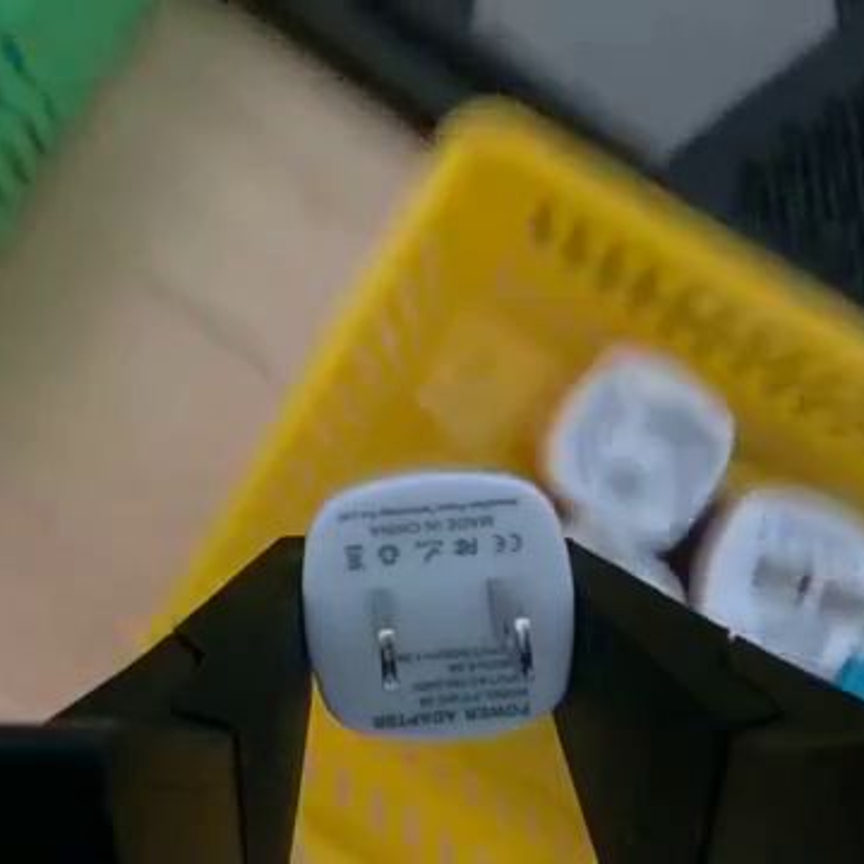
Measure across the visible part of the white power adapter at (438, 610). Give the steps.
Physical size ~ 2.8 cm
Endpoints: (438, 474), (438, 738)
Size in pixels = 738 - 474 = 264 px
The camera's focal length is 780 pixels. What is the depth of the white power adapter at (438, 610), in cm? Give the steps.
Distance = focal length * physical size / size in pixels = 780 * 2.8 / 264 = 8.3 cm
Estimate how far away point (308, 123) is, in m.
0.180
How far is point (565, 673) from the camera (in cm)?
8.9
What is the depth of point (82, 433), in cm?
17.8
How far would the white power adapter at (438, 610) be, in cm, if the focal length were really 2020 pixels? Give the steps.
Distance = focal length * physical size / size in pixels = 2020 * 2.8 / 264 = 21.4 cm
